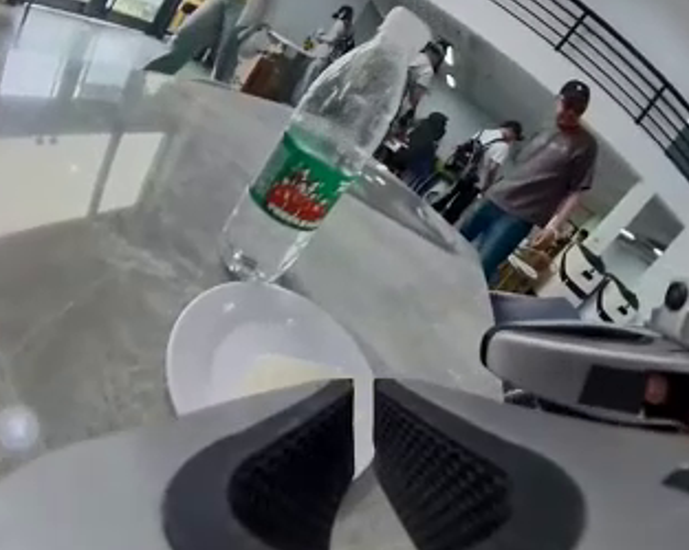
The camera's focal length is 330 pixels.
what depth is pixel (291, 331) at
10.3 inches
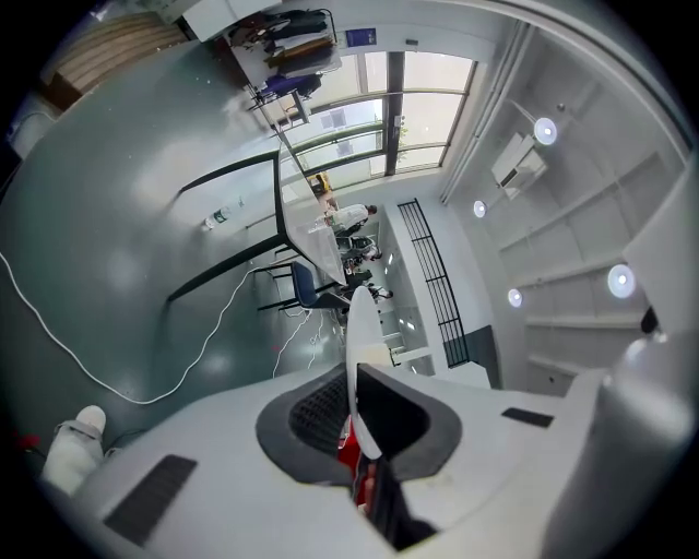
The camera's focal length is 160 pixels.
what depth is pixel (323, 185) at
164.4 inches
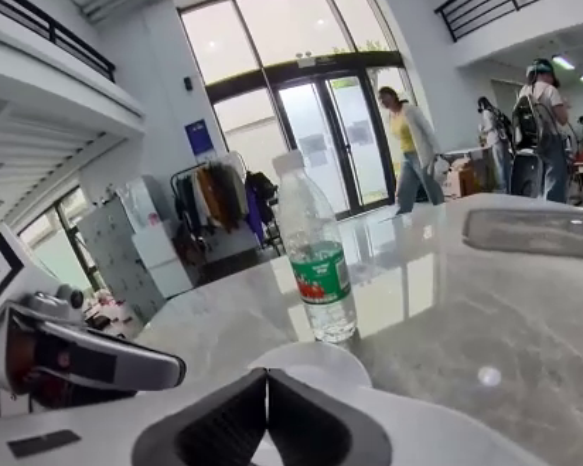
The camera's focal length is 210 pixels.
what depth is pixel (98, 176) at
103.5 inches
